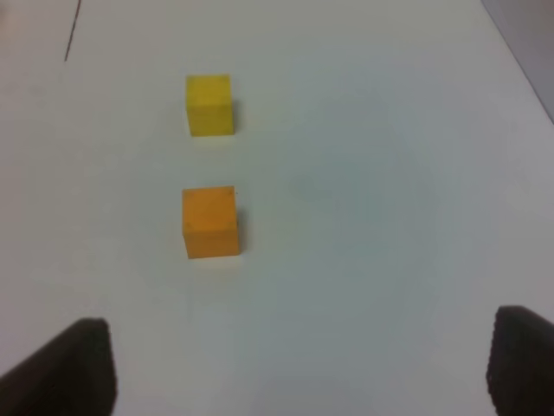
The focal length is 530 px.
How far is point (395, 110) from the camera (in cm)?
53.3
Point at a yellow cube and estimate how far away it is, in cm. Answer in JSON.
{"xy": [209, 91], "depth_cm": 46.9}
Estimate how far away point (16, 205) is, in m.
0.439
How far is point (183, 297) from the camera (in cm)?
39.2
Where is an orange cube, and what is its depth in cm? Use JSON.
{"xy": [210, 227], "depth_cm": 38.0}
